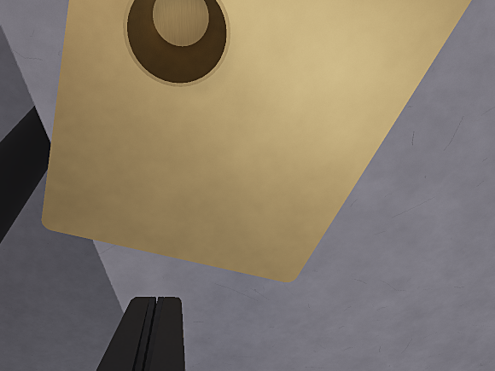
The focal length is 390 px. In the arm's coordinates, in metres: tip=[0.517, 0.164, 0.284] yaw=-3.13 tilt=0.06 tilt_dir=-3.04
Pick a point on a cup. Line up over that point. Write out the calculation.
Cup: pixel (177, 38)
Spot straight below the gripper: (185, 54)
Gap right in the picture ≈ -0.008 m
Gap up in the picture ≈ 0.009 m
Picture right, in the arm's axes = (cos(yaw), sin(yaw)) = (cos(-3.13), sin(-3.13)) = (-1.000, -0.012)
Picture up, in the arm's axes = (-sin(yaw), cos(yaw)) = (0.012, -1.000)
Move = gap right * picture right + gap up * picture up = -0.008 * (-1.000, -0.012) + 0.009 * (0.012, -1.000) = (0.008, -0.009) m
New position = tip + move = (0.517, 0.164) + (0.008, -0.009) = (0.525, 0.155) m
Distance to move = sqrt(0.008^2 + (-0.009)^2) = 0.012 m
Lined up to begin with (within 0.02 m)? 0.012 < 0.02, so yes
